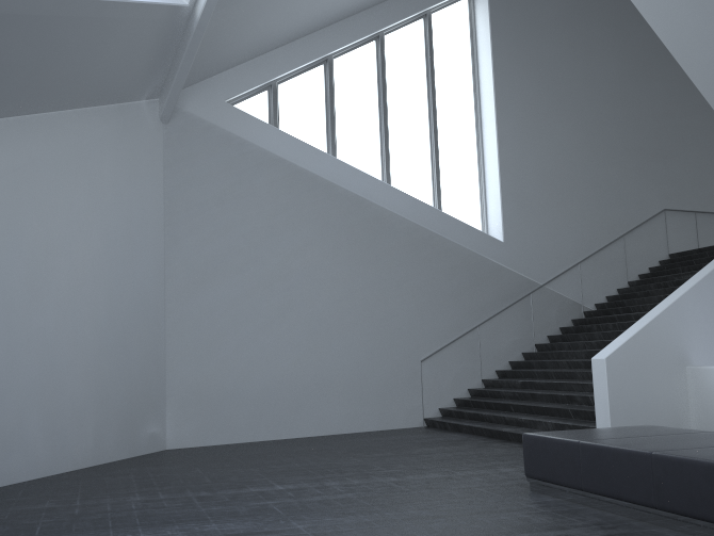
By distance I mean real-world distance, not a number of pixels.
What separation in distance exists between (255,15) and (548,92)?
7984 millimetres

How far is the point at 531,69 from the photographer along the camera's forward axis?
21189 mm

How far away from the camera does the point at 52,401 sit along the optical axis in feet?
42.2

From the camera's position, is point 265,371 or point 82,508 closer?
point 82,508

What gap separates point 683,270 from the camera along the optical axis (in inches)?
812

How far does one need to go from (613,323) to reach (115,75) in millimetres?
10550

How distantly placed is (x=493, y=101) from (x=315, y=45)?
177 inches

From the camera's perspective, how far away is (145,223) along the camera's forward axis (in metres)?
15.6

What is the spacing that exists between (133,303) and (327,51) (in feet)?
21.4

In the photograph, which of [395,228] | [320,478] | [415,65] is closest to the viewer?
[320,478]

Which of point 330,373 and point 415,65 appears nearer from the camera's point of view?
point 330,373

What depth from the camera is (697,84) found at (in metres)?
14.7

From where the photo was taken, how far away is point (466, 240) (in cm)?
1969

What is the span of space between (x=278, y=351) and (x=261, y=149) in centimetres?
370

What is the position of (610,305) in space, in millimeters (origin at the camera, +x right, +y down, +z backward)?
(5565, 813, -20849)

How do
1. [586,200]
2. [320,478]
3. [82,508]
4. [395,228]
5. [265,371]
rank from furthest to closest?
[586,200], [395,228], [265,371], [320,478], [82,508]

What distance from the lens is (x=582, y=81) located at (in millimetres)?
22012

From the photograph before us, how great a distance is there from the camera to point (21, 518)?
9205 millimetres

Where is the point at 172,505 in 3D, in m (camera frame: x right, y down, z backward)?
(-1.86, 2.38, -9.63)

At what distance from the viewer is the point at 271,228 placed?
56.8 ft

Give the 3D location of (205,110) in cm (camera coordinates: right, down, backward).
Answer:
(-273, -284, -1686)

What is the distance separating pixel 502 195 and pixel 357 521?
42.7ft

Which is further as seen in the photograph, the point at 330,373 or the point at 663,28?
the point at 330,373
